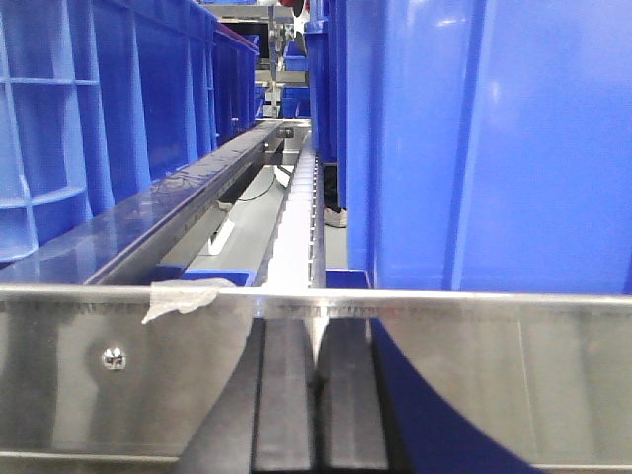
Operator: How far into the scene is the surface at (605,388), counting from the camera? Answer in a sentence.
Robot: The camera sees the surface at (605,388) at a depth of 185mm.
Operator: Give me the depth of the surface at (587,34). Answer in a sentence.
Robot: The distance between the lens and the surface at (587,34) is 175mm.
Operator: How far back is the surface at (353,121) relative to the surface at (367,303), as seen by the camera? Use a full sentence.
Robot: The depth of the surface at (353,121) minus the depth of the surface at (367,303) comes out to 46mm.
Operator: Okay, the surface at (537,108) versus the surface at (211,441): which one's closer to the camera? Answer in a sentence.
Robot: Of the surface at (537,108) and the surface at (211,441), nearest the camera position is the surface at (211,441).
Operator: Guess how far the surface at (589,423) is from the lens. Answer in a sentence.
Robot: Relative to the camera, the surface at (589,423) sits at a depth of 186mm.
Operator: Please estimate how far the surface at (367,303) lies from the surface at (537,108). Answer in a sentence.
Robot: The segment joining the surface at (367,303) and the surface at (537,108) has a length of 97mm.
